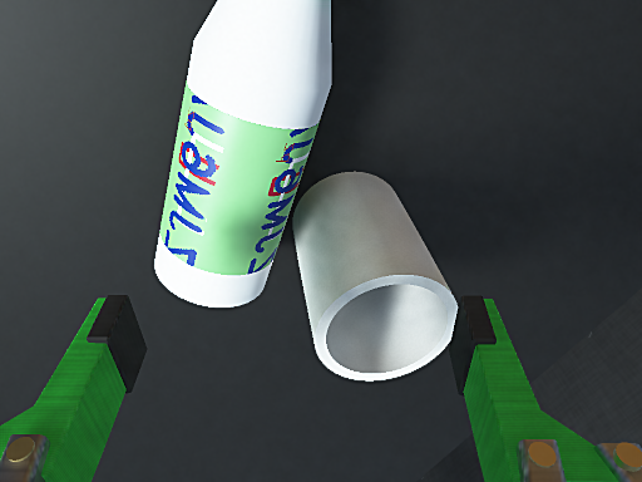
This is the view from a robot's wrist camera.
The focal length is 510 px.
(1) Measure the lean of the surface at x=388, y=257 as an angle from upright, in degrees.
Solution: 0
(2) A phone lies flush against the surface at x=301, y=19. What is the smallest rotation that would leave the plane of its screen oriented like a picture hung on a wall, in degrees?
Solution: 64
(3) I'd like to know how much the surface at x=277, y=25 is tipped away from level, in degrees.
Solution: 20
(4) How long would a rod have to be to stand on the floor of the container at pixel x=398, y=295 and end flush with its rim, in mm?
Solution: 62
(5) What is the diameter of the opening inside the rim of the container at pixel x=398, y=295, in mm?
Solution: 41
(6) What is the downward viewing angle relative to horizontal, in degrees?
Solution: 53
